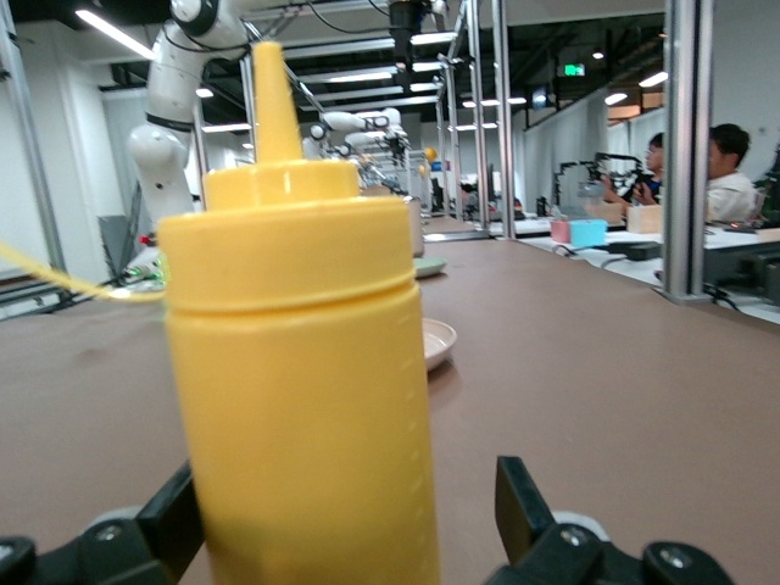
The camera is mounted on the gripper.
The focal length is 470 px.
Relative to the camera, the yellow squeeze bottle at pixel column 296, row 319 sits at a depth of 4 inches.
